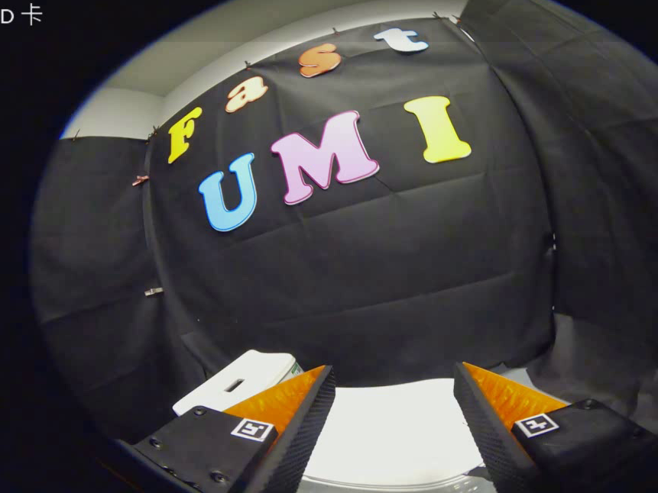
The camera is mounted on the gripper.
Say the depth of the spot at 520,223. 690 millimeters
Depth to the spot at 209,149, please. 1083 millimeters
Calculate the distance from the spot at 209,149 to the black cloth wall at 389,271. 1139 millimeters
